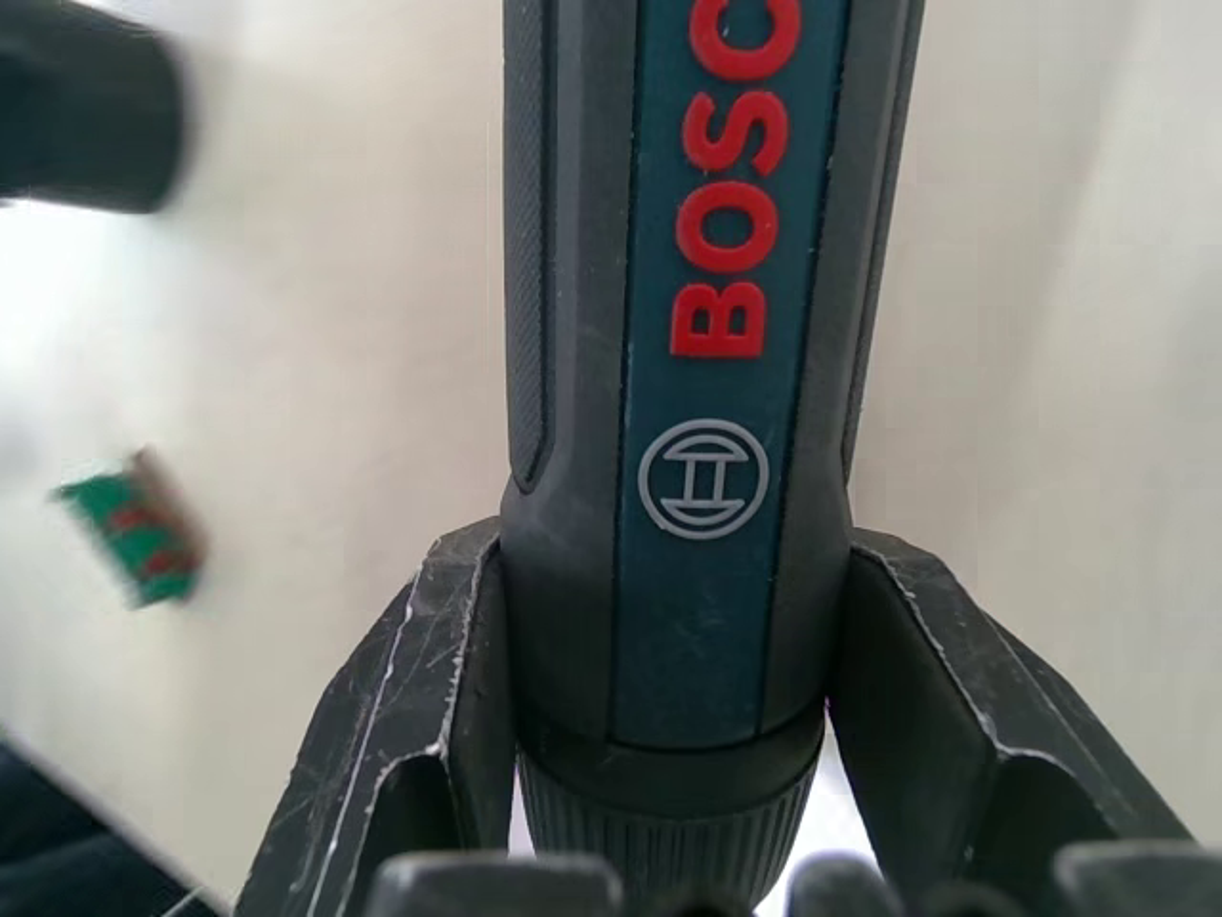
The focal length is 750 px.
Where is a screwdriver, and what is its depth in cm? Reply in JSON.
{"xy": [707, 289], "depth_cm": 6.1}
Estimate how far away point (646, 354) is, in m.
0.062
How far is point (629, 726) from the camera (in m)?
0.076
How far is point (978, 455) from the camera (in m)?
0.110
